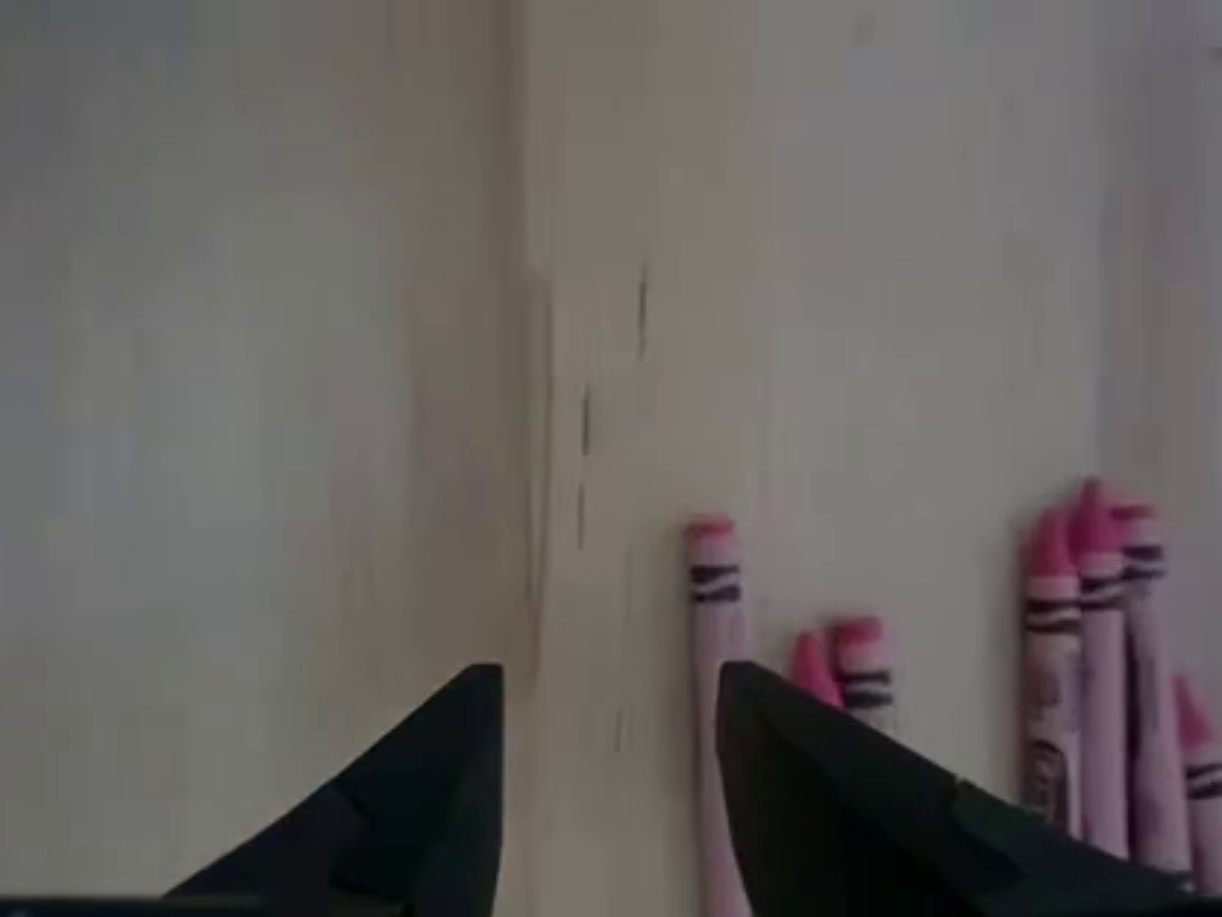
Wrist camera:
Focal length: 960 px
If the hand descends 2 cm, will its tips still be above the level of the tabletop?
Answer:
yep
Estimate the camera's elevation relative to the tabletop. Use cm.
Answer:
about 16.0 cm
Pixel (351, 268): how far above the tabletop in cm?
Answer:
about 0.0 cm
